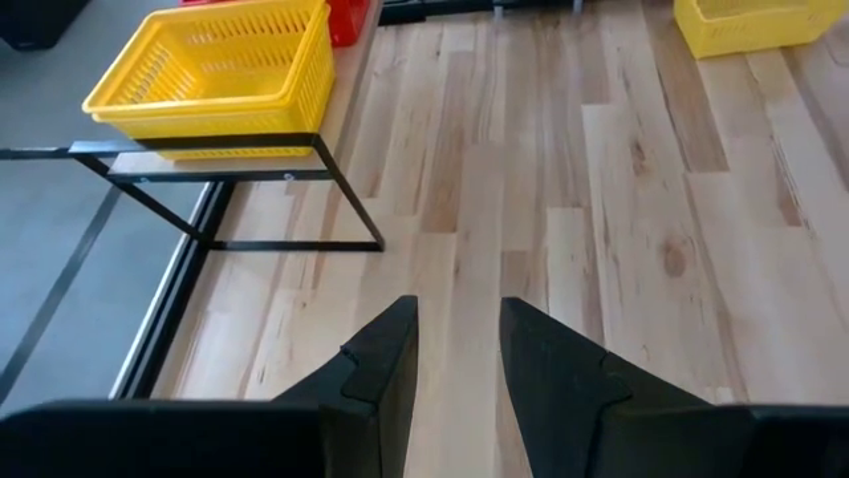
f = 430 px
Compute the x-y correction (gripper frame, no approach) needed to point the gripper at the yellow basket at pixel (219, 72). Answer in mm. 193mm left, then 68mm up.
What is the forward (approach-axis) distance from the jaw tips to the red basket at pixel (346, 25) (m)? ~0.315m.
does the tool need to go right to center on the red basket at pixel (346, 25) No.
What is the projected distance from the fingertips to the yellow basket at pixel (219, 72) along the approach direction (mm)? ~303mm.
